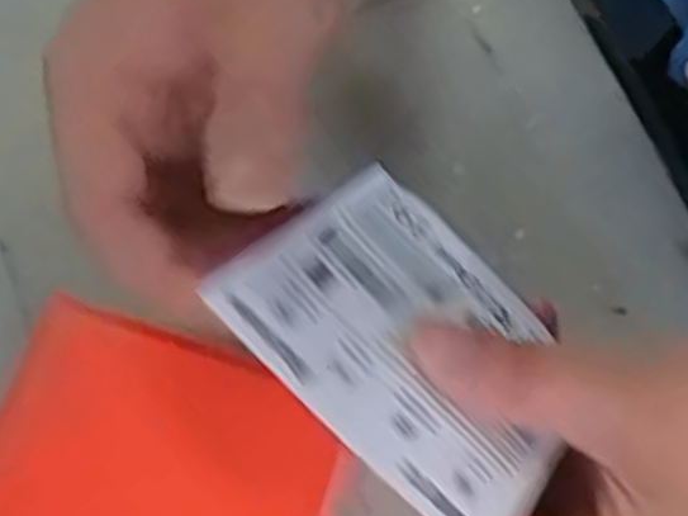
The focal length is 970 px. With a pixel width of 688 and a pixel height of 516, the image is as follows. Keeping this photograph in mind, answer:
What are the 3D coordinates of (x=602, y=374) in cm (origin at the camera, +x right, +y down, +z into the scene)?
(5.6, 2.5, 20.7)

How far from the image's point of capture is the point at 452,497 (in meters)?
0.20

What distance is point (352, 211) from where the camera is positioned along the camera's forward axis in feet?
0.79

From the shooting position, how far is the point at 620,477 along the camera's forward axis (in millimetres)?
209

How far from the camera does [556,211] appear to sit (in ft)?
1.06

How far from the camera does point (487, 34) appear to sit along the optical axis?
35.4 centimetres

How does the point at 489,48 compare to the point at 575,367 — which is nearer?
the point at 575,367

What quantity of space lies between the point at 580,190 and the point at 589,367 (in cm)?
12.7

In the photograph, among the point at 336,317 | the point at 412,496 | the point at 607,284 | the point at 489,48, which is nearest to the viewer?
the point at 412,496

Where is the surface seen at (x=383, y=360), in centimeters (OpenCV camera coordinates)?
(0.9, 2.3, 21.6)

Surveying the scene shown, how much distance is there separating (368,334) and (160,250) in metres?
0.05

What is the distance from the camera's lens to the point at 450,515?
197mm

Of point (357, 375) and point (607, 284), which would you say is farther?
point (607, 284)

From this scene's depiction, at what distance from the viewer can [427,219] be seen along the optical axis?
24.7 centimetres

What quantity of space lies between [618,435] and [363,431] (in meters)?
0.06

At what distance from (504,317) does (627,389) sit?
45 mm

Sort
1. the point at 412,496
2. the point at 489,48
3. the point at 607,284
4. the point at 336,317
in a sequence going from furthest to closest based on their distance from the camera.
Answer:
the point at 489,48, the point at 607,284, the point at 336,317, the point at 412,496

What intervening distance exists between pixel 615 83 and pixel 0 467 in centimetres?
23.1

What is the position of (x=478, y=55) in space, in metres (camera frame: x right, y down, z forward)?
(0.049, -0.074, 0.352)

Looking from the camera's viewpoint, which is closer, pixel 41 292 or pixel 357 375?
pixel 357 375

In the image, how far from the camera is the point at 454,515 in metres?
0.20

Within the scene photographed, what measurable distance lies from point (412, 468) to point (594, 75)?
19.2cm

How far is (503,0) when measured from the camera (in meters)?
0.36
